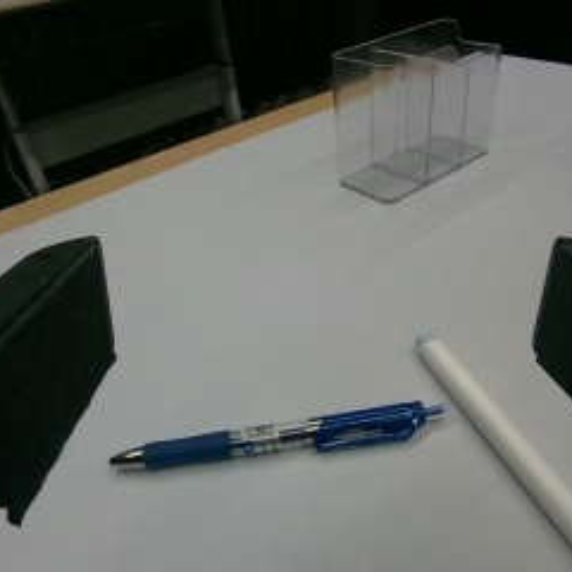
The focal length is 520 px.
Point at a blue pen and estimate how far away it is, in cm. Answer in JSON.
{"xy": [377, 425], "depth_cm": 22.8}
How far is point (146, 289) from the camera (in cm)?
34.5
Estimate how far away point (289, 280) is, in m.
0.334
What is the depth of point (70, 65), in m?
1.991
